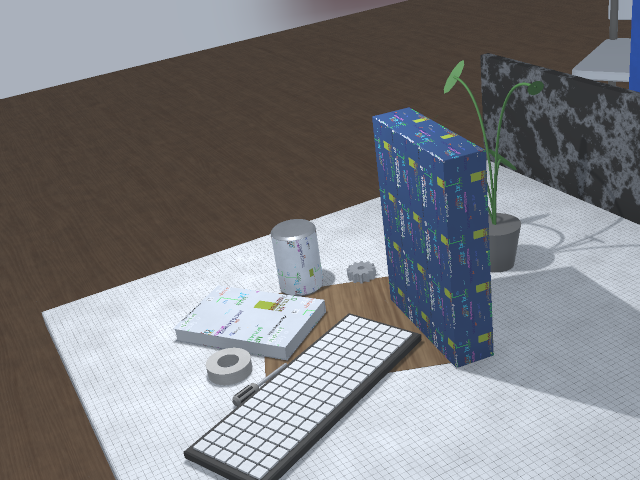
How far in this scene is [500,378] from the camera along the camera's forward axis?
111.5 centimetres

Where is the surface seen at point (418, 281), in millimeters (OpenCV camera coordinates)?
(141, 59, 1191)

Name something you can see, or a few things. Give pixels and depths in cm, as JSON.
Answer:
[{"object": "gear", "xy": [361, 272], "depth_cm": 138.5}, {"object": "can", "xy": [297, 257], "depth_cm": 133.6}]

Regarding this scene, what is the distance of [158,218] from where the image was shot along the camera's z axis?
3251mm

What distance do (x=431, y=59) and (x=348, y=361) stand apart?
152.04 inches

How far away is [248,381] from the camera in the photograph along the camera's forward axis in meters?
1.181

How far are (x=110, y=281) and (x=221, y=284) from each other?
1.486 m

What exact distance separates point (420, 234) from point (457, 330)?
139mm

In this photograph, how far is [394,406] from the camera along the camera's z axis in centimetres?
109.1

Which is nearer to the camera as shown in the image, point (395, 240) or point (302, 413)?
point (302, 413)

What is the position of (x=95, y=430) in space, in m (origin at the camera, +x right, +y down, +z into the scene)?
(-0.304, 0.258, 1.128)

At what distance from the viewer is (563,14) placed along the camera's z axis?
533.2cm

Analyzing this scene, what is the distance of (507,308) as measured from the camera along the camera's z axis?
1264mm

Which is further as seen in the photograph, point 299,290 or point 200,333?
point 299,290

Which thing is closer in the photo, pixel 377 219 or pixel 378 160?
pixel 378 160

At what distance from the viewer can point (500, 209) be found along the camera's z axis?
156.9 cm

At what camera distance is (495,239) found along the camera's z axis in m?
1.324

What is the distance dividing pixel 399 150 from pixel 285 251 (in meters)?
0.297
